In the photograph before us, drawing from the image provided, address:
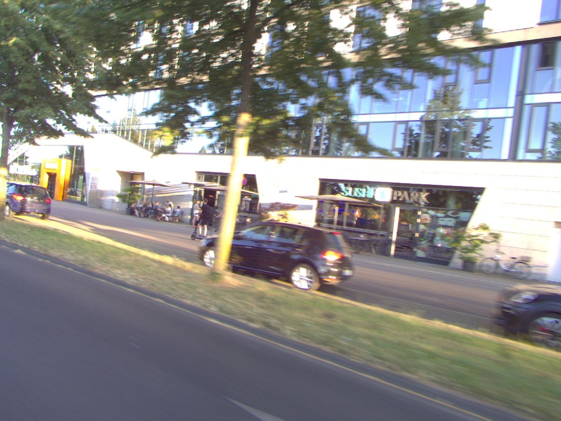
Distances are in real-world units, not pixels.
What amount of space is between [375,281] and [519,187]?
30.4 ft

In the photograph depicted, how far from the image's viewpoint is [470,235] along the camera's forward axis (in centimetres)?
1462

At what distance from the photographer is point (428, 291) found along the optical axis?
10032 mm

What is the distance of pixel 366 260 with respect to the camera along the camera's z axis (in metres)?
15.4

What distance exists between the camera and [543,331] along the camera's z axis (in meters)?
5.53

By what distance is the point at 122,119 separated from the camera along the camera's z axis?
30.1 m

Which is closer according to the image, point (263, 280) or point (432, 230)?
point (263, 280)

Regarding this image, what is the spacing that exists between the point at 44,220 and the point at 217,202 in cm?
1045

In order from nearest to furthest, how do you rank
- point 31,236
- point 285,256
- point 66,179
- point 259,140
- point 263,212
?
point 285,256, point 259,140, point 31,236, point 263,212, point 66,179

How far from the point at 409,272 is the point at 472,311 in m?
5.57

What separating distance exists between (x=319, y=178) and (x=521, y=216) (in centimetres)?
970

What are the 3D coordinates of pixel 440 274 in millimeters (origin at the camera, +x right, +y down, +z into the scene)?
(6285, 2418, 13795)

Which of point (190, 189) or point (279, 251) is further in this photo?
point (190, 189)

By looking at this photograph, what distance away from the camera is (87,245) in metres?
9.45

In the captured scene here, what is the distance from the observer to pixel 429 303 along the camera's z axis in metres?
8.47

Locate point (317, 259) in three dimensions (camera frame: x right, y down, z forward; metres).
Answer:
(0.81, 1.03, 7.62)

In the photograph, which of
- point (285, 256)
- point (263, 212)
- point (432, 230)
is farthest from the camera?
point (263, 212)

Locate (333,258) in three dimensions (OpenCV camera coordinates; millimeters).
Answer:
(1178, 1026, 7749)

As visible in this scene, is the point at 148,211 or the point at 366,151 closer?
the point at 366,151

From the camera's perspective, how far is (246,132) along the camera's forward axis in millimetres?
6660

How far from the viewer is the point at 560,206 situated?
14.6 metres

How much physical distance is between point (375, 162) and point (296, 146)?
38.9 ft

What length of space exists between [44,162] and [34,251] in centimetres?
3404
